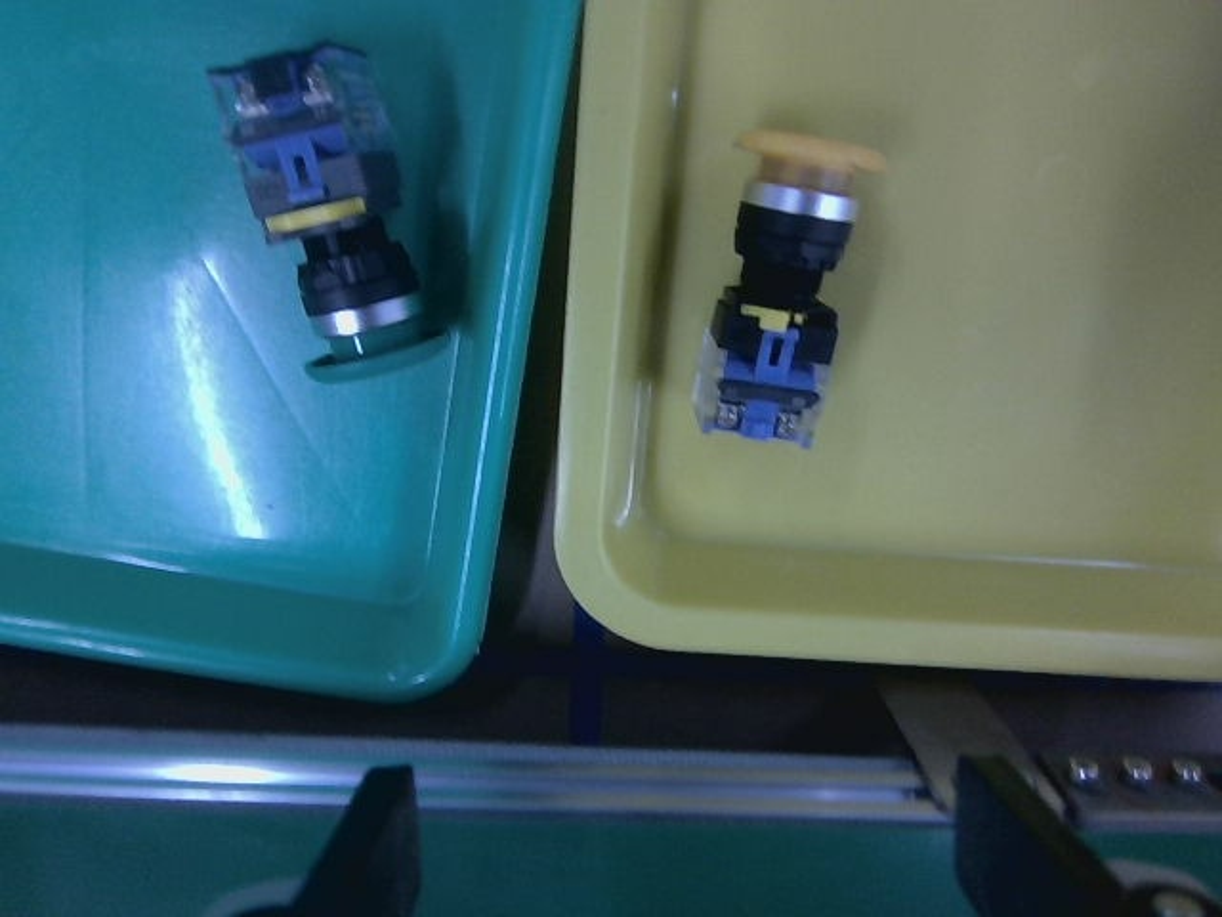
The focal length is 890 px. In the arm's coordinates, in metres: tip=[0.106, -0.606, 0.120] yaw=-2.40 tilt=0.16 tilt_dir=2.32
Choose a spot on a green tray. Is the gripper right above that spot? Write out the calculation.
Green tray: pixel (222, 514)
Spot straight below the gripper: (654, 562)
Gap right in the image: about -0.131 m
Gap up in the image: about 0.013 m
Image right, in the arm's axes = (cos(yaw), sin(yaw)) = (cos(-2.40), sin(-2.40)) = (-0.737, -0.675)
Image up, in the arm's axes = (-sin(yaw), cos(yaw)) = (0.675, -0.737)
Move = gap right * image right + gap up * image up = -0.131 * (-0.737, -0.675) + 0.013 * (0.675, -0.737) = (0.105, 0.079) m
Target = tip + move = (0.106, -0.606) + (0.105, 0.079) = (0.211, -0.527) m
Distance to move = sqrt(0.105^2 + 0.079^2) = 0.131 m
Lined up (within 0.02 m)? 0.131 >= 0.02, so no
